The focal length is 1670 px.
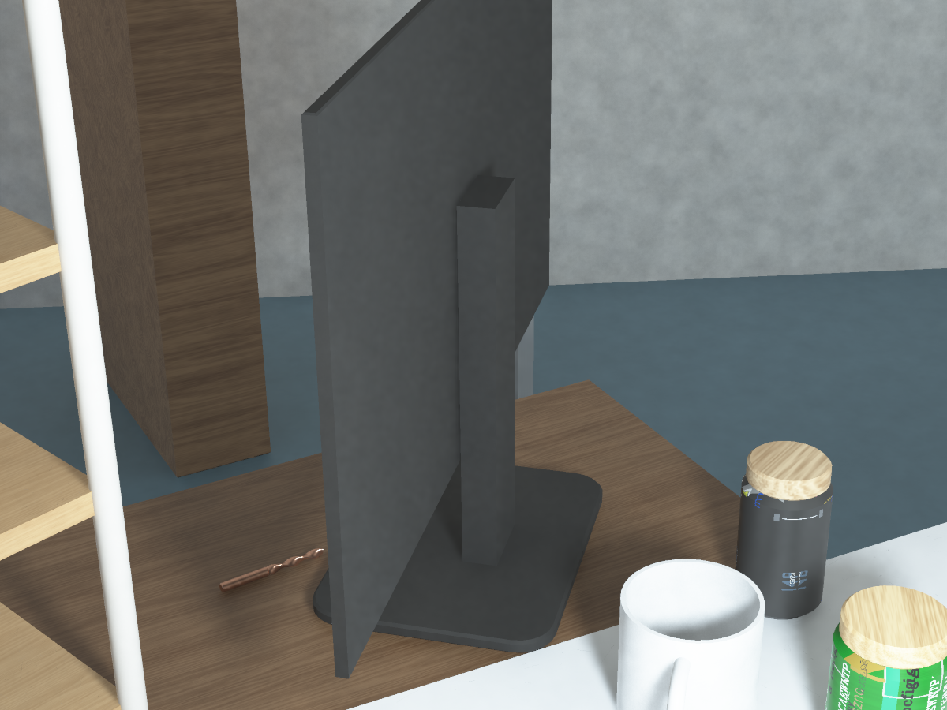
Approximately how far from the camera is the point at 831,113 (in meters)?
3.45

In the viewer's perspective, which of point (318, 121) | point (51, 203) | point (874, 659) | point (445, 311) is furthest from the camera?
point (445, 311)

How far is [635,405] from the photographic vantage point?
310.0 centimetres

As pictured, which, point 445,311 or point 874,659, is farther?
point 445,311

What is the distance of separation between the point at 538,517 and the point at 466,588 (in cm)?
10.4

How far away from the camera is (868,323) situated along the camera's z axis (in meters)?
3.39

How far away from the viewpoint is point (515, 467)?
128.8cm

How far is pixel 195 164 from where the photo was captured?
266.1 cm

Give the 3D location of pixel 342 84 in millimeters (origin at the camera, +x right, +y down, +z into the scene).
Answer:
(-65, -133, 820)

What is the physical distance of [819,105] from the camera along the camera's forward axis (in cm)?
343.6

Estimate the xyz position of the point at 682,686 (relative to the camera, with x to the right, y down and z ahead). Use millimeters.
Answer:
(120, 191, 958)

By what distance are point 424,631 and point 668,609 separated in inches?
6.48

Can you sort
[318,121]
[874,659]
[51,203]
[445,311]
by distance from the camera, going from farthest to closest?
[445,311]
[874,659]
[51,203]
[318,121]

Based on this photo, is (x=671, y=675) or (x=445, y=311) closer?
(x=671, y=675)

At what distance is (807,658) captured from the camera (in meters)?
1.09

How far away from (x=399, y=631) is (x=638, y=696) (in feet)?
0.60

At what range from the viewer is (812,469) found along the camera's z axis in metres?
1.09

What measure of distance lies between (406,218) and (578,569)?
34.2 centimetres

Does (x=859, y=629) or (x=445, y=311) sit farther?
(x=445, y=311)

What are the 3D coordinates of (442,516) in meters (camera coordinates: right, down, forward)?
(-0.023, 0.119, 1.228)

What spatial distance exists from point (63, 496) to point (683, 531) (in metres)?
0.48

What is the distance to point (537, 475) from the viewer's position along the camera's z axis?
1.28m

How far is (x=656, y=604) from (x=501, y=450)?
0.525 feet
